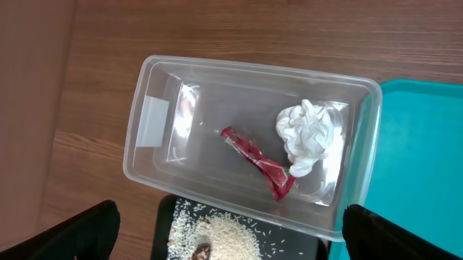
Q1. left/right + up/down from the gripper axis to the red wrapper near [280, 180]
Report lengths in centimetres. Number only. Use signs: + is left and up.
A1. [-7.2, -15.2]

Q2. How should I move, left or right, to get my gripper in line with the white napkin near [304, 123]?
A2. right

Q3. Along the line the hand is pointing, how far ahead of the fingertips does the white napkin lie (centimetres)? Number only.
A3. 22.4

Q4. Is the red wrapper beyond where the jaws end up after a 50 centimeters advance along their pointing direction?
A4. no

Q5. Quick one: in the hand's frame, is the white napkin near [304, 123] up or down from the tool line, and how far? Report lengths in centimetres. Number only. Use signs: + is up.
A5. -6.0

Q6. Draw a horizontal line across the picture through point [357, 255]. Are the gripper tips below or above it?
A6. above

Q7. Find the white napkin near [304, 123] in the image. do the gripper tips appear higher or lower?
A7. lower

